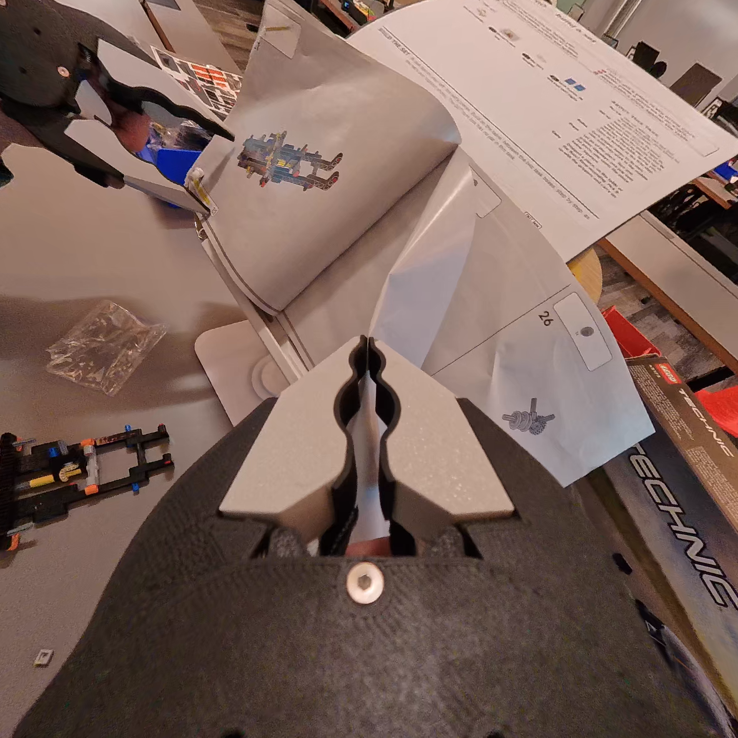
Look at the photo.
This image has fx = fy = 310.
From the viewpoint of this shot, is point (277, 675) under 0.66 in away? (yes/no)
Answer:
No.
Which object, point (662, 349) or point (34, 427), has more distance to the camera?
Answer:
Point (662, 349).
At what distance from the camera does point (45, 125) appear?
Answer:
~9 in.
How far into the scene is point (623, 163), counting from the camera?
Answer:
~9 in.
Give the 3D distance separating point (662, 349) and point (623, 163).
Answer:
~126 in.
